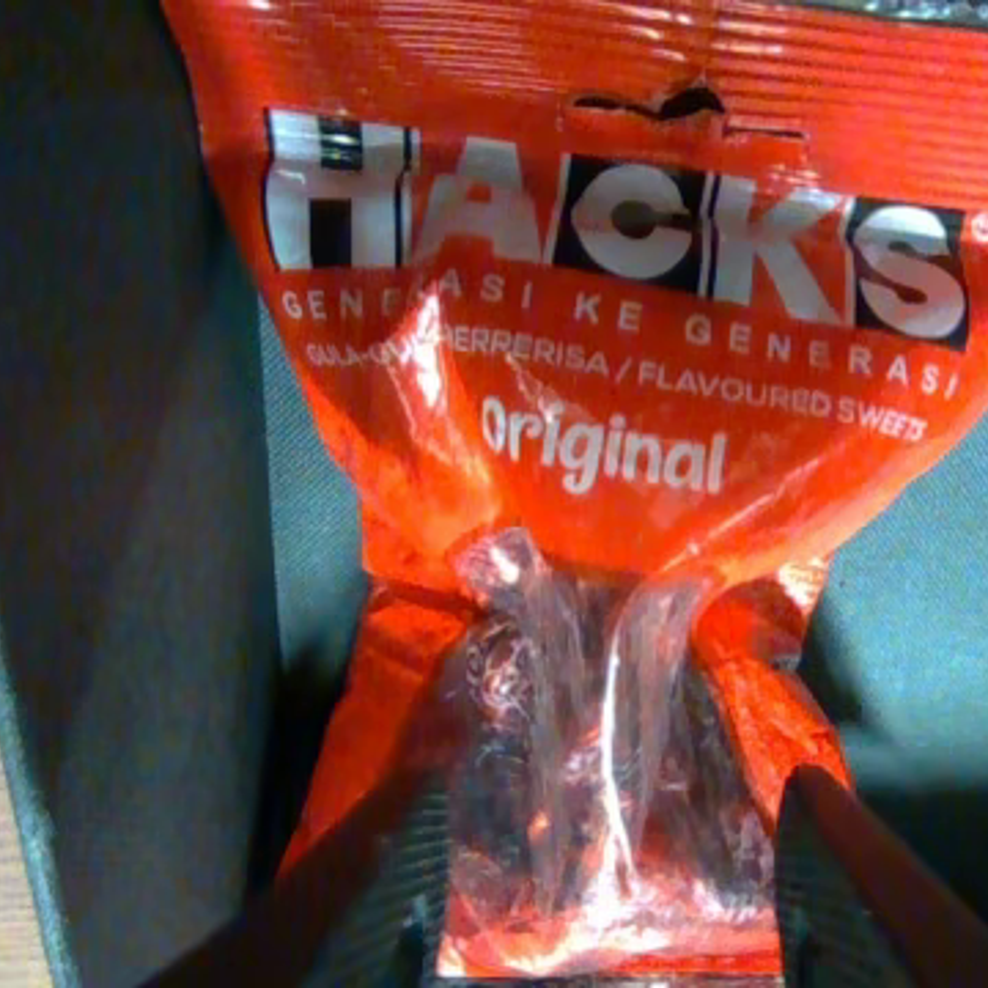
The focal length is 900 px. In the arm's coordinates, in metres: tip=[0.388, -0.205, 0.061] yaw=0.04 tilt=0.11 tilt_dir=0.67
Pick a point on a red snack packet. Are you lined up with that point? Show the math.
Red snack packet: pixel (668, 242)
Spot straight below the gripper: (583, 694)
Gap right in the image ≈ 0.010 m
Gap up in the image ≈ 0.056 m
Image right, in the arm's axes = (cos(yaw), sin(yaw)) = (cos(0.04), sin(0.04)) = (0.999, 0.040)
Image up, in the arm's axes = (-sin(yaw), cos(yaw)) = (-0.040, 0.999)
Move = gap right × image right + gap up × image up = 0.010 × (0.999, 0.040) + 0.056 × (-0.040, 0.999) = (0.008, 0.056) m
Goal = tip + move = (0.388, -0.205) + (0.008, 0.056) = (0.396, -0.149) m
Distance to move = √(0.008² + 0.056²) = 0.057 m
Lined up (within 0.02 m)? 0.057 ≥ 0.02, so no
